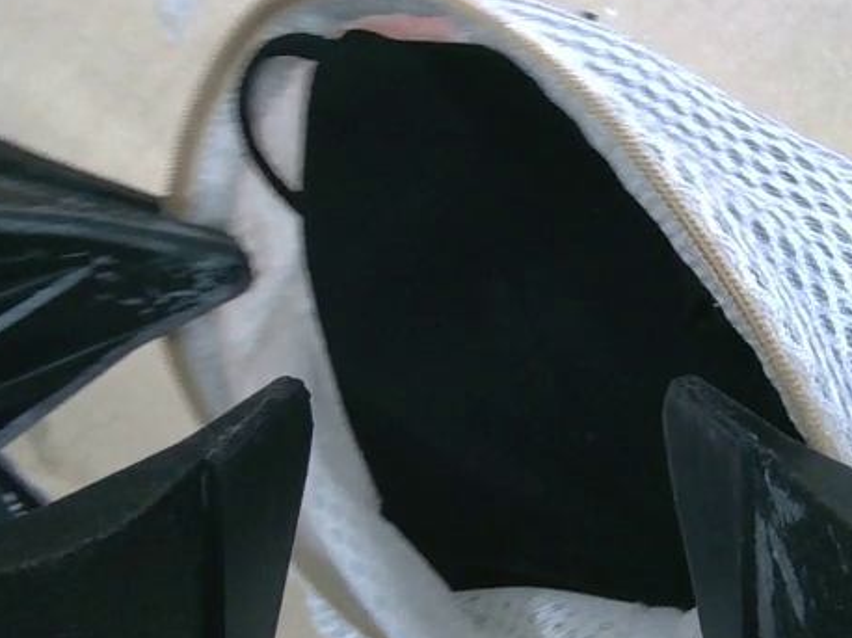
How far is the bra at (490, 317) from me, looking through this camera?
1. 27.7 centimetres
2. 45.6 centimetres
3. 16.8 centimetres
3
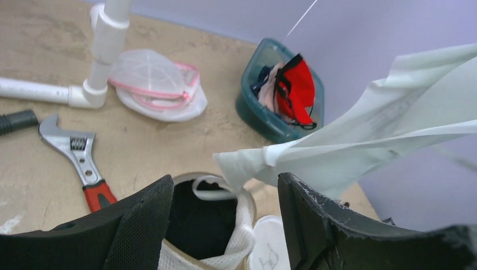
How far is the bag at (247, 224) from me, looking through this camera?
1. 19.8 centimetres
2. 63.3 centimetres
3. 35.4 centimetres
3
